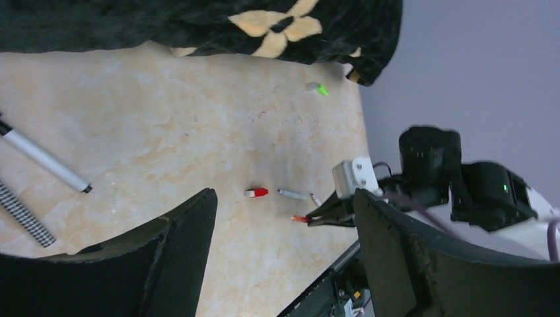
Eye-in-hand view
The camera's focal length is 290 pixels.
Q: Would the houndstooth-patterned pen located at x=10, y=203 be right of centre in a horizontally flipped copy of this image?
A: Yes
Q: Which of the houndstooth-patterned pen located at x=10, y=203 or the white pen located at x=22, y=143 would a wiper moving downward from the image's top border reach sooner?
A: The white pen
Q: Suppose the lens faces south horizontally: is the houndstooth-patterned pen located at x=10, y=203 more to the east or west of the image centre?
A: East
